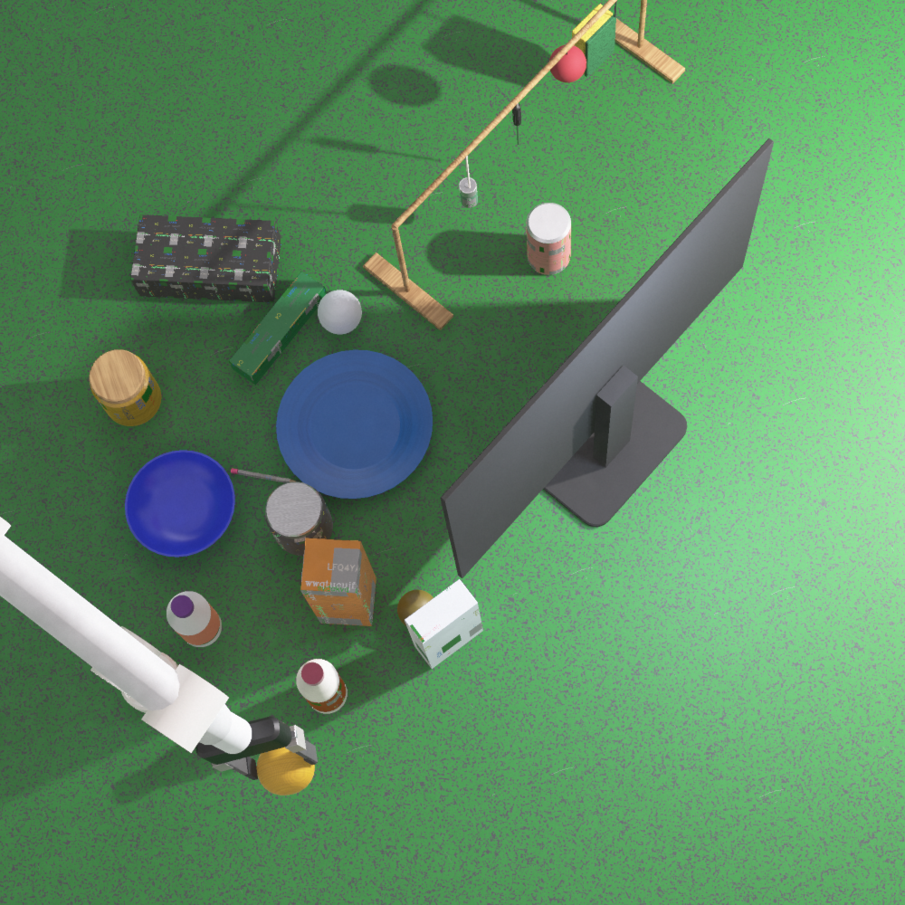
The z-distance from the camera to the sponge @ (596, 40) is 255 cm.
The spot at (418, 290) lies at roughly 262 cm from the camera.
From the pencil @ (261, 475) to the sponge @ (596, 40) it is 82 cm.
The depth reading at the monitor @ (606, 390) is 226 cm.
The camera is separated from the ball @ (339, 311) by 256 cm.
